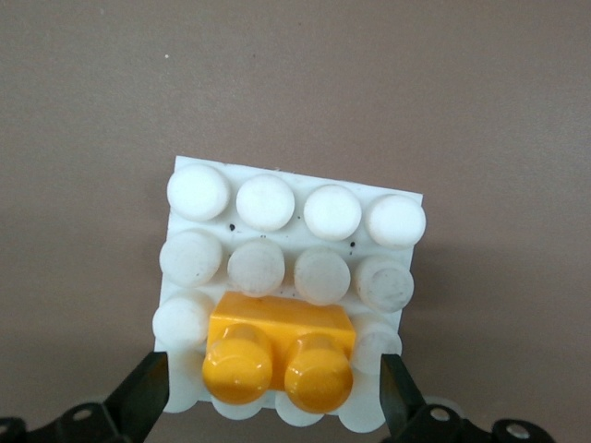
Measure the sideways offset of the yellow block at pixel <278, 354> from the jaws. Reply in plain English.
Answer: 2 millimetres right to line up with the yellow block at pixel <278, 354>.
